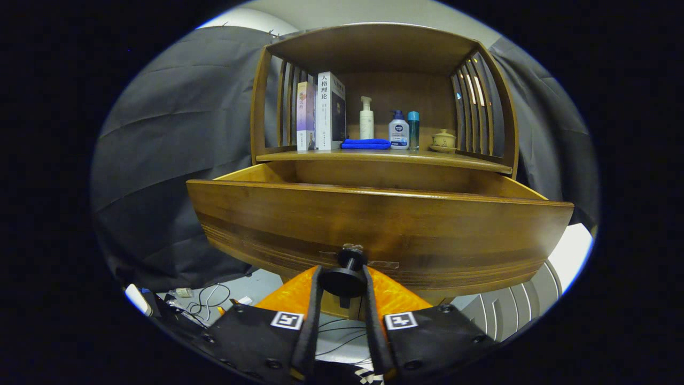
1. I'd like the distance from the camera to the countertop near (x=332, y=156). Give it in centimetres. Return JSON.
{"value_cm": 30.2}
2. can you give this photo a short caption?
robot gripper at an open wooden drawer
3. Compute the depth of the white pump bottle near (x=366, y=118) in camera coordinates. Give it in centimetres. Return JSON.
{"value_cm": 47.8}
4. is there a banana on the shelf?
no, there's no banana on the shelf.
5. The surface at (x=227, y=105) is further than the wooden drawer near (x=373, y=224) by how much? Give it in centimetres. Return JSON.
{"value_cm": 51.3}
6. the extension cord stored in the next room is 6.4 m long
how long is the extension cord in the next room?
6.4 m
7. Check: the teal bottle near (x=414, y=130) nearer than 80 cm to camera? Return JSON.
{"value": true}
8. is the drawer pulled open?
yes, it's open
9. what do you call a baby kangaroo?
a joey
